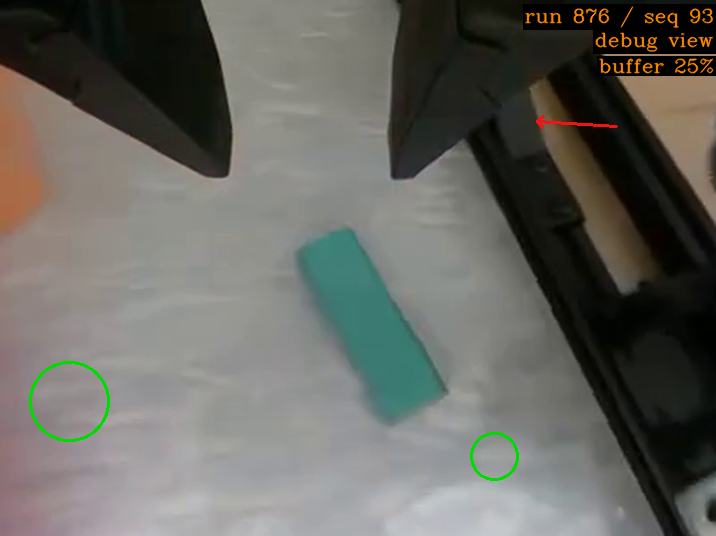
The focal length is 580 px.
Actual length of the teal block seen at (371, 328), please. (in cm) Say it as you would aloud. Eight centimetres.
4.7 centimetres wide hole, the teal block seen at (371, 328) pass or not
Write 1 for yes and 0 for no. 1
